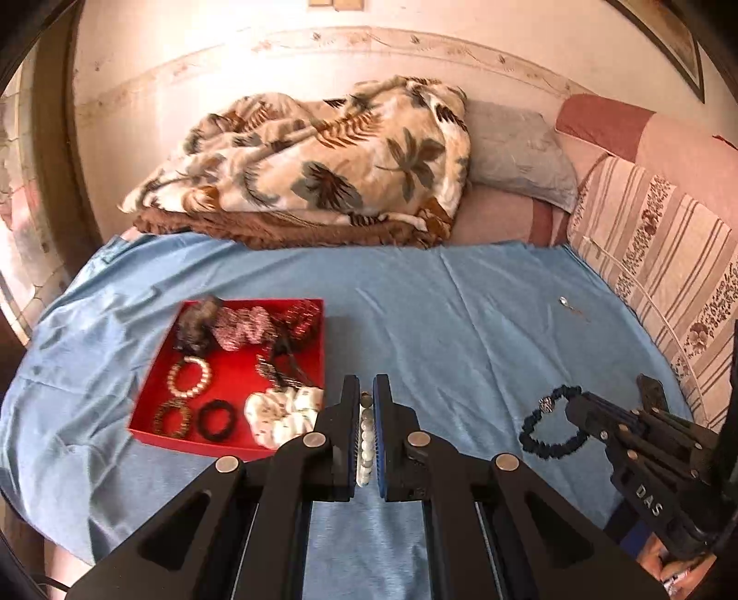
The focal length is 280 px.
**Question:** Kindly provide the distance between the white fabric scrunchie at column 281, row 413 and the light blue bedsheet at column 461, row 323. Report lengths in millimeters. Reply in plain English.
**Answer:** The direct distance between the white fabric scrunchie at column 281, row 413 and the light blue bedsheet at column 461, row 323 works out to 305 mm.

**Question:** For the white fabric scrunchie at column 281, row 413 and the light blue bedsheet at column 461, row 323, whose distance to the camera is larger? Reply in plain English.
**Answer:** Between the white fabric scrunchie at column 281, row 413 and the light blue bedsheet at column 461, row 323, the more distant from the lens is the light blue bedsheet.

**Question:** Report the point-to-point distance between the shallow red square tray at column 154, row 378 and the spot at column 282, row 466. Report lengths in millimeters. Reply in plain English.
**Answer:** The shallow red square tray at column 154, row 378 and the spot at column 282, row 466 are 341 mm apart.

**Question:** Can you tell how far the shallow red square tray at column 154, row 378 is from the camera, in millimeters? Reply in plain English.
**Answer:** Looking through the camera, the shallow red square tray at column 154, row 378 is about 286 mm away.

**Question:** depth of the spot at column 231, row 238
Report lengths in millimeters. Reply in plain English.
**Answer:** The camera sees the spot at column 231, row 238 at a depth of 576 mm.

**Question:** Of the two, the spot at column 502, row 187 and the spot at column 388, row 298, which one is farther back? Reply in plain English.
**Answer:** Of the spot at column 502, row 187 and the spot at column 388, row 298, the one with the larger depth is the spot at column 502, row 187.

